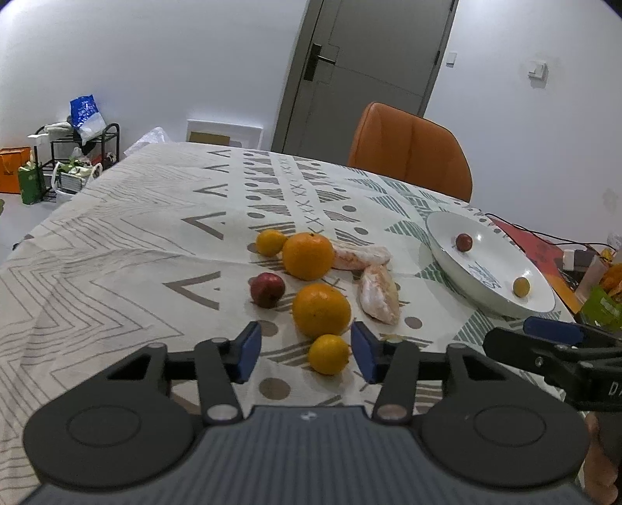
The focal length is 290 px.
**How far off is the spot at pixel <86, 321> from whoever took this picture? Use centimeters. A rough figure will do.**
approximately 14 cm

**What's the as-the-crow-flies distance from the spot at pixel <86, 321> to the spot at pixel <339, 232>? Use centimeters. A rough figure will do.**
approximately 26 cm

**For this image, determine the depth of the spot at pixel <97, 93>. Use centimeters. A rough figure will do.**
approximately 121 cm

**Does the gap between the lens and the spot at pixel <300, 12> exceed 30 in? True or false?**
true

